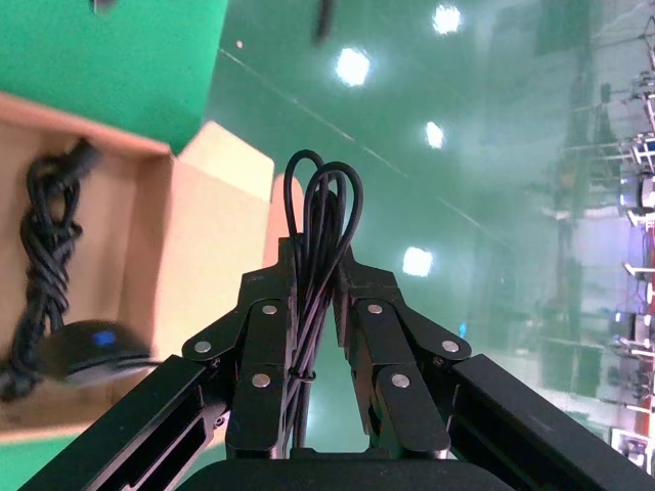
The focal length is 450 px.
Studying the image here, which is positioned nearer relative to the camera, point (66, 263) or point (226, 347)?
point (226, 347)

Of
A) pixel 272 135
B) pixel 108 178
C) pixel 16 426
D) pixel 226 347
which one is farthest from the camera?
pixel 272 135

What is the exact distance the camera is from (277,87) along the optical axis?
4.838 ft

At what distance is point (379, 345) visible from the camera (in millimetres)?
100

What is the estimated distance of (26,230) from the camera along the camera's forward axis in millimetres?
335

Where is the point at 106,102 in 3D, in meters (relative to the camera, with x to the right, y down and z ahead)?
(-0.203, -0.132, 0.395)

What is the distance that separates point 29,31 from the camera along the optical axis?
0.346 meters

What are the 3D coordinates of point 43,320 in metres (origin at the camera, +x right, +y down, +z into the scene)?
(-0.231, 0.061, 0.341)

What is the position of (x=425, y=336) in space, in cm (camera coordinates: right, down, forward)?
(2.2, 2.1, 10.5)

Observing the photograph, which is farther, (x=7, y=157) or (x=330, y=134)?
(x=330, y=134)

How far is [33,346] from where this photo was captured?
0.335 metres

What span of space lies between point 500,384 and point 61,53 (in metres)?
0.426

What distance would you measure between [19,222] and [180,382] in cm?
33.4

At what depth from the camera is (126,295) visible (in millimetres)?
396

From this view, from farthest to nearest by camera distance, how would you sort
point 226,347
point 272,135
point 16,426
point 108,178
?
point 272,135 → point 108,178 → point 16,426 → point 226,347

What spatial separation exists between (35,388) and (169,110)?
0.934 ft

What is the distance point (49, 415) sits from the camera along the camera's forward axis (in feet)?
1.092

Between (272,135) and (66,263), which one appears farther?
(272,135)

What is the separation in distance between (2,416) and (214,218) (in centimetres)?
25.9

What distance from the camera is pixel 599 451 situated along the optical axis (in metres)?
0.078

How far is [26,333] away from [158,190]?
16.1 cm

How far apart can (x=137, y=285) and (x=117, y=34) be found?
0.778 ft

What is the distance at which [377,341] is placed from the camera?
0.334 ft
